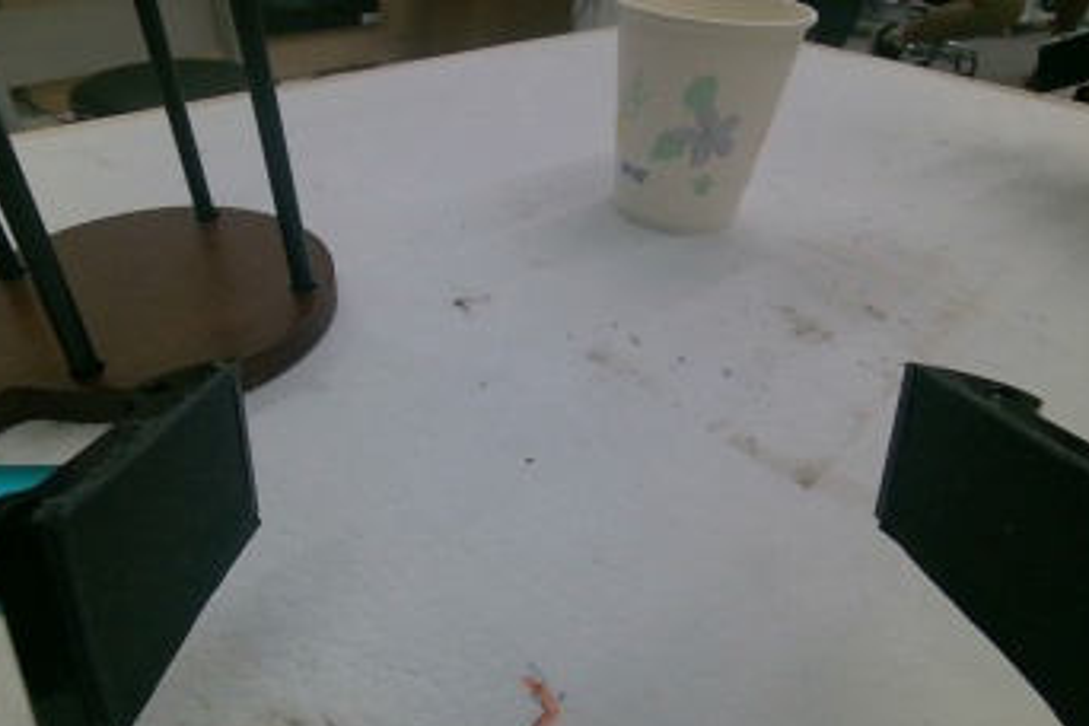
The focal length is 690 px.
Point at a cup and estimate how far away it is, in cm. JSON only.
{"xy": [708, 49], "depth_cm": 23.4}
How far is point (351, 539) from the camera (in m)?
0.155
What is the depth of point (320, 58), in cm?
237.4
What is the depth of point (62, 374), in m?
0.177
